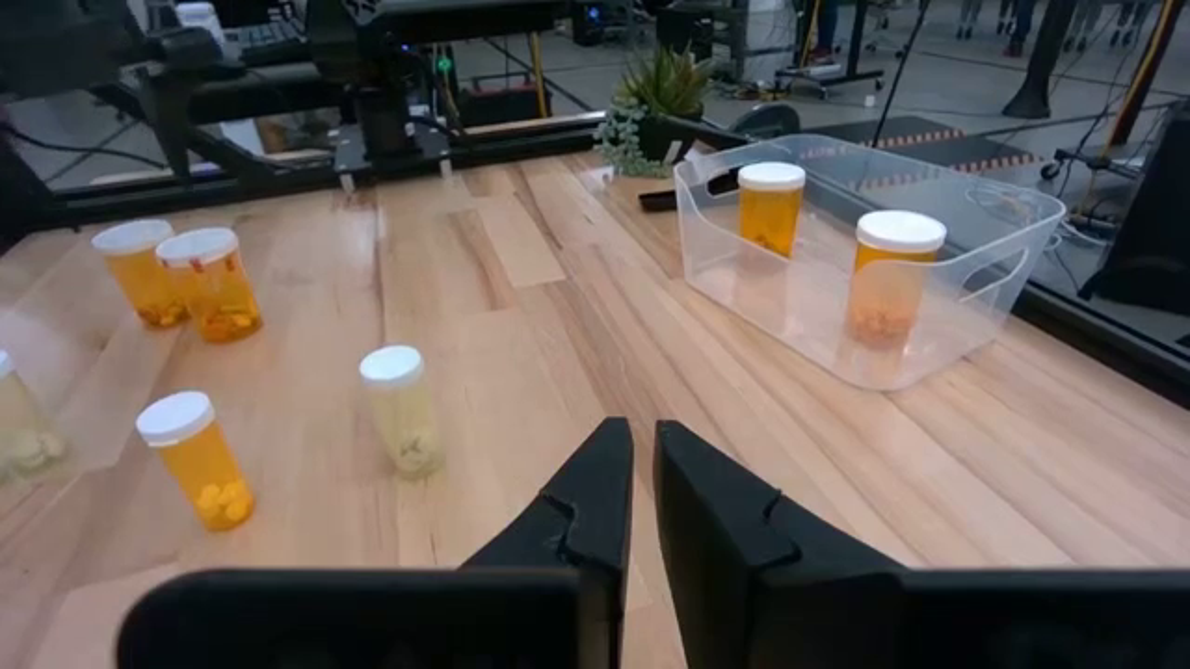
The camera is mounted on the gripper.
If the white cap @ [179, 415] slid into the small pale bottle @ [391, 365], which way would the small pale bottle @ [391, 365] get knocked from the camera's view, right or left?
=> Right.
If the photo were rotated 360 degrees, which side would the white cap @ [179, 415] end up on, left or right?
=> Left.
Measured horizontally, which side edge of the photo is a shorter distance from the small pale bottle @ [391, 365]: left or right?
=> Left.
